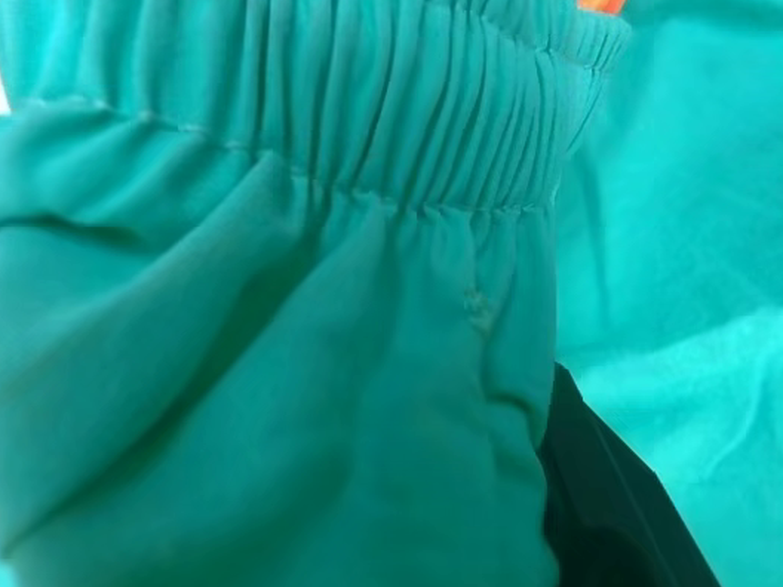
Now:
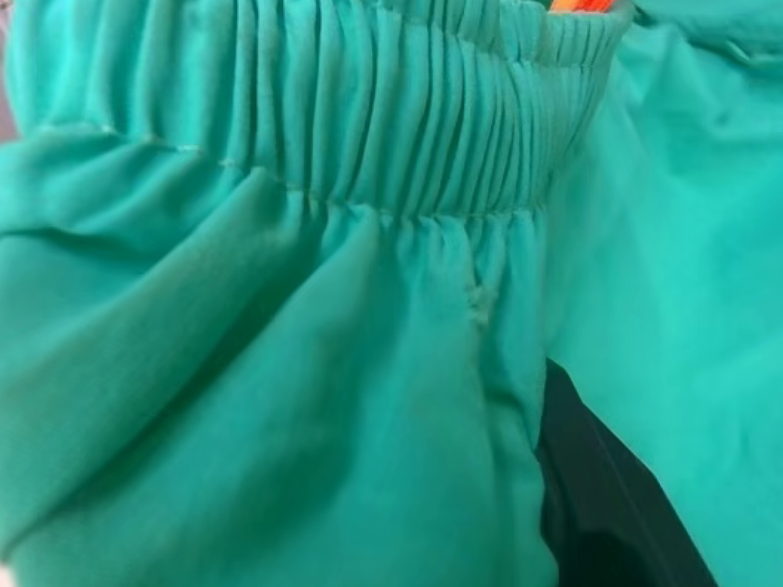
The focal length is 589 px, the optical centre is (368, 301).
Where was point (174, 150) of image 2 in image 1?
moved
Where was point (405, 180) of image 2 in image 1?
moved
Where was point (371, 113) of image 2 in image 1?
moved
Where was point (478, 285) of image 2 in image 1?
moved
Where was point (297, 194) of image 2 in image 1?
moved
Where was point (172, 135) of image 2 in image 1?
moved
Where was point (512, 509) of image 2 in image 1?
moved
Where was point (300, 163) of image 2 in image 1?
moved
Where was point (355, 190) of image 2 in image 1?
moved
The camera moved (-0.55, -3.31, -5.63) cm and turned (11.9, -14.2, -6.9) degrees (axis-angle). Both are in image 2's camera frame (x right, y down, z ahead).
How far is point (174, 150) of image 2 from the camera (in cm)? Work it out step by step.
Same point in image 1: it moved, so can't triangulate
Depth by eye ≈ 6.2 cm
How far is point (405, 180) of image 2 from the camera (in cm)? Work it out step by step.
Same point in image 1: it moved, so can't triangulate
Depth by eye ≈ 7.1 cm
